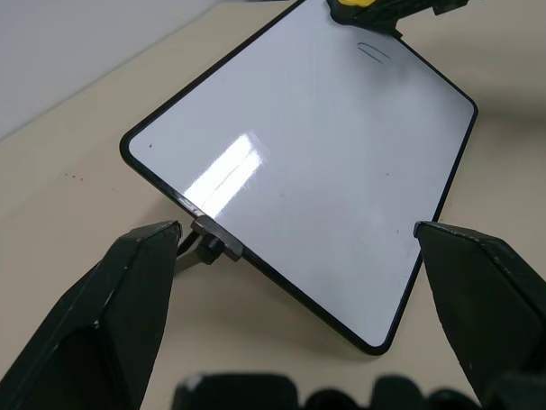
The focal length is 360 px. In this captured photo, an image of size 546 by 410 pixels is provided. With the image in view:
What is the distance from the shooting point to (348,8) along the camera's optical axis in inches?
11.43

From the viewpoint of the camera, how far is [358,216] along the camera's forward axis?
0.766ft

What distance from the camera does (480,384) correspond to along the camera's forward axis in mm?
73

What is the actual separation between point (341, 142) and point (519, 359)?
0.663 ft

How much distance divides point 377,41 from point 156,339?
31.2 cm

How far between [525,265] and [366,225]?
16.4 cm

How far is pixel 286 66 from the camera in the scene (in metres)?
0.257

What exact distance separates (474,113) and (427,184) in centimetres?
11.2

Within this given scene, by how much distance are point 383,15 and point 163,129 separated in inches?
8.31

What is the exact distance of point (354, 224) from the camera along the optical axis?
230mm

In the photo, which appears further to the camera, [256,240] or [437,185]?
[437,185]

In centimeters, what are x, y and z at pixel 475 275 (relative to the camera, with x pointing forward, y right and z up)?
(7.5, 4.3, -1.5)

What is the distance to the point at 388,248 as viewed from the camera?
0.766ft

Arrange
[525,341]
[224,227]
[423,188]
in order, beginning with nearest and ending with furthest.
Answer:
[525,341] < [224,227] < [423,188]

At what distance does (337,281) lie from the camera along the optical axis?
0.209 metres

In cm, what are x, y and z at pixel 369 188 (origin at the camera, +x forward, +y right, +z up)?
(24.6, 6.7, 1.1)

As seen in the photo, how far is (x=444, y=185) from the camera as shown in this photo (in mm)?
275

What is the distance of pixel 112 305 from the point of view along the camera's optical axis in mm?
61

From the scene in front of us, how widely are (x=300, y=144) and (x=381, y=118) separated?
0.270 feet

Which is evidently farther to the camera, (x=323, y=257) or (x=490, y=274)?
(x=323, y=257)

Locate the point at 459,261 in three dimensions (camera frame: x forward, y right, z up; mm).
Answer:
(82, 43, -13)

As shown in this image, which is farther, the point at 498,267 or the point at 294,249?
the point at 294,249

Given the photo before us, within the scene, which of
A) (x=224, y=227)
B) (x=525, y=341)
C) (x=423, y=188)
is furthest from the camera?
(x=423, y=188)
